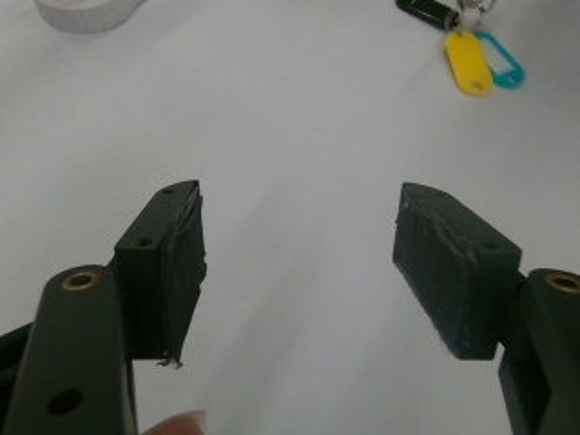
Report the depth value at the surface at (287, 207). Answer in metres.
0.194 metres
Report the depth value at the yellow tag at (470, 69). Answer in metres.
0.246 metres
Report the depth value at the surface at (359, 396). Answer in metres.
0.159 metres
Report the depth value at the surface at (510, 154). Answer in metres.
0.226 metres
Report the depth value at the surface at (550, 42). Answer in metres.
0.276 metres
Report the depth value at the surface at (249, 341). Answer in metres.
0.163 metres
